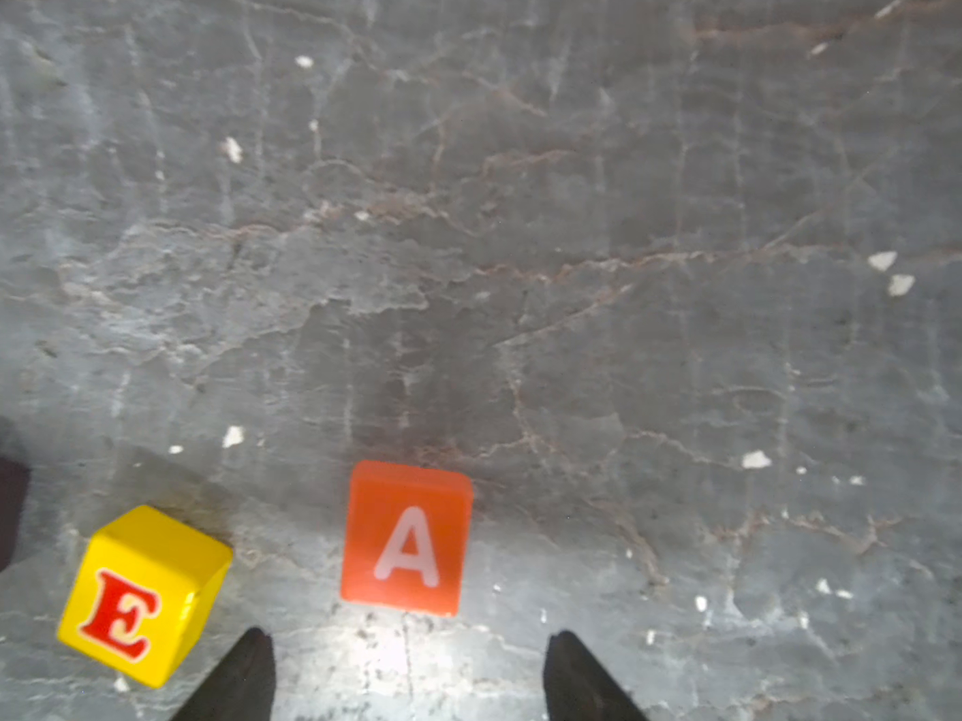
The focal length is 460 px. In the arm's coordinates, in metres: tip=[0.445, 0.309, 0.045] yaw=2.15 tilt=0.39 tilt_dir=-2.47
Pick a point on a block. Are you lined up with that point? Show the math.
Block: at (409, 538)
Where the gripper would land: (421, 620)
Error right in the image ~ -0.002 m
Error up in the image ~ 0.018 m
Image right, in the arm's axes = (cos(yaw), sin(yaw)) = (cos(2.15), sin(2.15)) = (-0.547, 0.837)
Image up, in the arm's axes = (-sin(yaw), cos(yaw)) = (-0.837, -0.547)
Move = error right * image right + error up * image up = -0.002 * (-0.547, 0.837) + 0.018 * (-0.837, -0.547) = (-0.014, -0.012) m
Target = tip + move = (0.445, 0.309) + (-0.014, -0.012) = (0.431, 0.297) m
Distance to move = sqrt((-0.014)**2 + (-0.012)**2) = 0.018 m
Lined up (within 0.02 m)? 0.018 < 0.02, so yes
